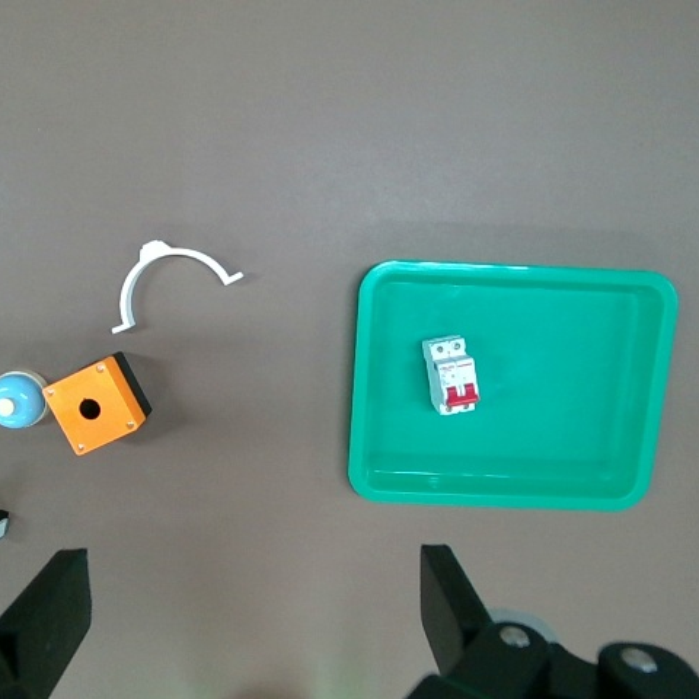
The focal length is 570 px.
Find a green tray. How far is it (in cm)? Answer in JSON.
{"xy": [404, 474], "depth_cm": 63.6}
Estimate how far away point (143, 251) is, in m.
0.589
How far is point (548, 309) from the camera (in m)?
0.609
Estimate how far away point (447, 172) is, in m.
0.586
